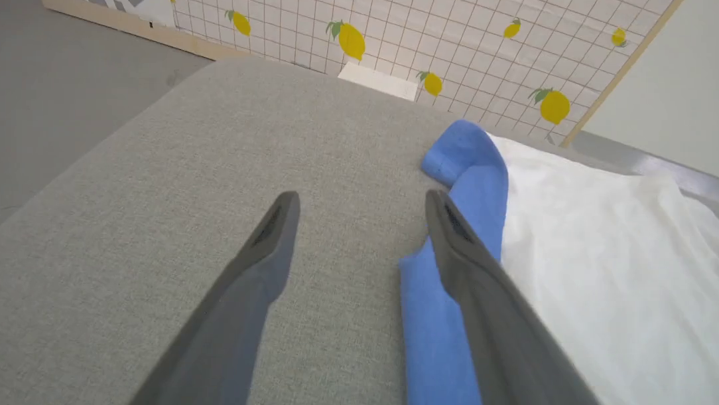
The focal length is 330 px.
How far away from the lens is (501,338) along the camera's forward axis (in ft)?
0.209

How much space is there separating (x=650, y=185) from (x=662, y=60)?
802 millimetres

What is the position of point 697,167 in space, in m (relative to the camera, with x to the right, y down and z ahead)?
(1.173, -0.118, 1.094)

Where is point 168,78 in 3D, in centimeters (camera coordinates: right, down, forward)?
(-59.2, -38.4, 94.8)

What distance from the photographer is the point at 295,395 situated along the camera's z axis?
0.204m

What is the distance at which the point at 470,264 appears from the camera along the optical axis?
0.260 ft

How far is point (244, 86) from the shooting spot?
0.403 meters

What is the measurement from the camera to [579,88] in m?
0.829

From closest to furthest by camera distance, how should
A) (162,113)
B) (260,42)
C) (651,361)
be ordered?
1. (651,361)
2. (162,113)
3. (260,42)

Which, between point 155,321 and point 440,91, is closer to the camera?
point 155,321

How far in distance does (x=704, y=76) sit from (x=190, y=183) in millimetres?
1349

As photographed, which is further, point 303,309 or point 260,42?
point 260,42

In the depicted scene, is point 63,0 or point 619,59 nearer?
point 619,59

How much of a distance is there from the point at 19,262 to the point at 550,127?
1.095m

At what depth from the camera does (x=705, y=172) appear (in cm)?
110.0

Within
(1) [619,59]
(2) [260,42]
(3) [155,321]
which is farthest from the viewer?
(2) [260,42]

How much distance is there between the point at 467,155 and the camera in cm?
33.9

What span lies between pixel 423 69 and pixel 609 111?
0.649m

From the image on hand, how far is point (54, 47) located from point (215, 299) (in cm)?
140.8

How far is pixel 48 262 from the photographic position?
0.735 feet

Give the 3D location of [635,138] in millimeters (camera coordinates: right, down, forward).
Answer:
(931, -215, 1073)

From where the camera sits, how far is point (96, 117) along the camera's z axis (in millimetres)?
804

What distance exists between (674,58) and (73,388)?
54.05 inches
